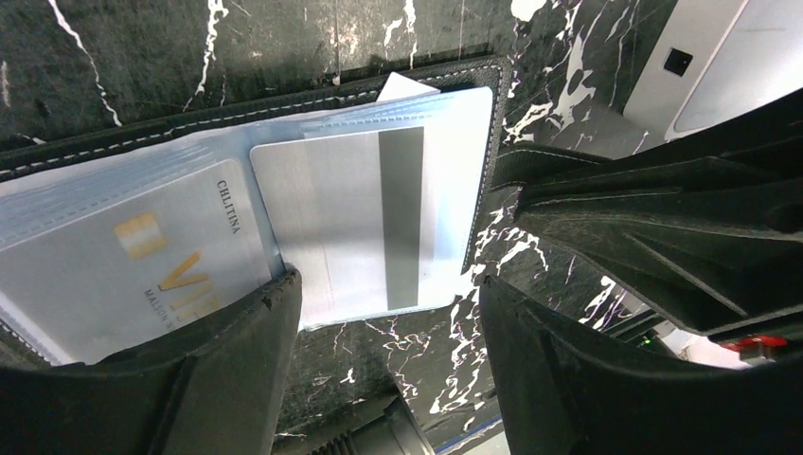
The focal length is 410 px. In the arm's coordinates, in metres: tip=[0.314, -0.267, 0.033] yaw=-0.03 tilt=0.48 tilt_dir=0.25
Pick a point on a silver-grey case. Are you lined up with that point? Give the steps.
Silver-grey case: at (729, 66)
Spot straight below the gripper: (378, 266)
Gap right in the image: about 0.147 m
Gap up in the image: about 0.054 m
Image right, in the arm's axes = (cos(yaw), sin(yaw)) = (cos(-0.03), sin(-0.03)) = (1.000, -0.030)
Image up, in the arm's axes = (-sin(yaw), cos(yaw)) = (0.030, 1.000)
Move = gap right * image right + gap up * image up = 0.147 * (1.000, -0.030) + 0.054 * (0.030, 1.000) = (0.149, 0.050) m
Target = tip + move = (0.314, -0.267) + (0.149, 0.050) = (0.463, -0.217) m
Distance to move = sqrt(0.149^2 + 0.050^2) = 0.157 m
Lined up (within 0.02 m)? 0.157 >= 0.02, so no
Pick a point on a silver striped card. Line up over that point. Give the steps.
Silver striped card: at (398, 218)
Spot straight below the gripper: (378, 266)
Gap right in the image: about 0.007 m
Gap up in the image: about 0.021 m
Image right, in the arm's axes = (cos(yaw), sin(yaw)) = (cos(-0.03), sin(-0.03)) = (1.000, -0.030)
Image up, in the arm's axes = (-sin(yaw), cos(yaw)) = (0.030, 1.000)
Move = gap right * image right + gap up * image up = 0.007 * (1.000, -0.030) + 0.021 * (0.030, 1.000) = (0.008, 0.021) m
Target = tip + move = (0.314, -0.267) + (0.008, 0.021) = (0.322, -0.246) m
Distance to move = sqrt(0.008^2 + 0.021^2) = 0.022 m
Lined up to begin with (within 0.02 m)? 0.022 >= 0.02, so no
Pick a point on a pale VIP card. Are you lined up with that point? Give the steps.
Pale VIP card: at (123, 265)
Spot straight below the gripper: (378, 266)
Gap right in the image: about -0.074 m
Gap up in the image: about 0.035 m
Image right, in the arm's axes = (cos(yaw), sin(yaw)) = (cos(-0.03), sin(-0.03)) = (1.000, -0.030)
Image up, in the arm's axes = (-sin(yaw), cos(yaw)) = (0.030, 1.000)
Move = gap right * image right + gap up * image up = -0.074 * (1.000, -0.030) + 0.035 * (0.030, 1.000) = (-0.073, 0.037) m
Target = tip + move = (0.314, -0.267) + (-0.073, 0.037) = (0.241, -0.230) m
Distance to move = sqrt((-0.073)^2 + 0.037^2) = 0.082 m
Lined up (within 0.02 m)? 0.082 >= 0.02, so no
